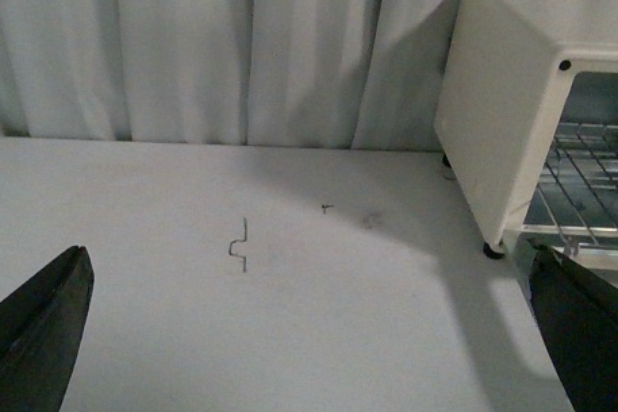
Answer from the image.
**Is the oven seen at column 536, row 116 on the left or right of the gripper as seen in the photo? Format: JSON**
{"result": "right"}

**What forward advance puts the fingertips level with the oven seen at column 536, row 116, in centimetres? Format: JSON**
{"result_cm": 24.4}

